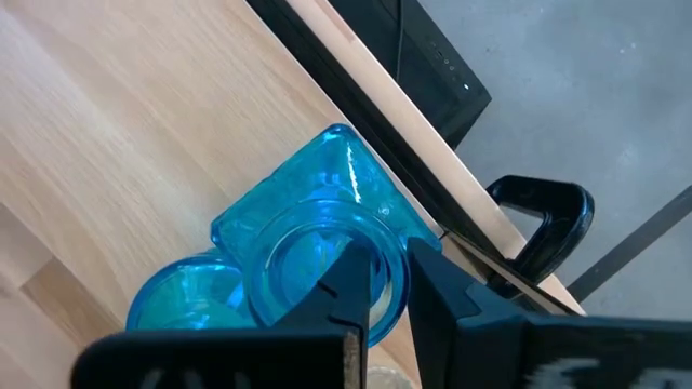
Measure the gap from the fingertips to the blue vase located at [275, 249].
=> My estimate: 34mm.
